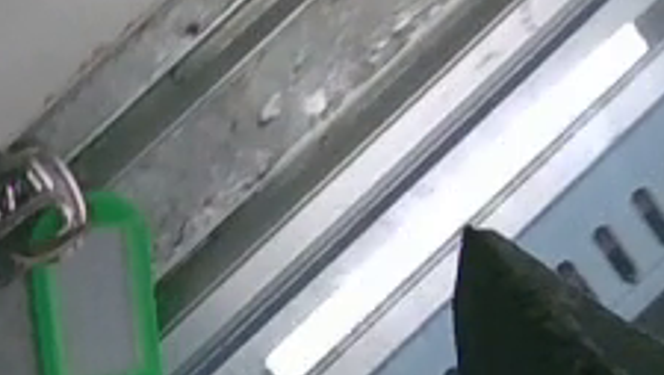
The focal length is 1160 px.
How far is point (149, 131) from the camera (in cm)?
20.8
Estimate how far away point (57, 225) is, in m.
0.206
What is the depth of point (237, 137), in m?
0.214
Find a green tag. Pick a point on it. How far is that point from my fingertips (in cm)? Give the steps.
Where the fingertips would meet: pixel (223, 249), depth ≈ 14.9 cm
Green tag: pixel (92, 302), depth ≈ 21.2 cm
Ahead = object depth - fingertip depth = 21.2 - 14.9 = 6.3 cm
Right of the fingertips ≈ -2.4 cm
Down from the fingertips ≈ 1.7 cm
Distance = √(ahead² + right² + down²) = √(6.3² + (-2.4)² + 1.7²) = 7.0 cm
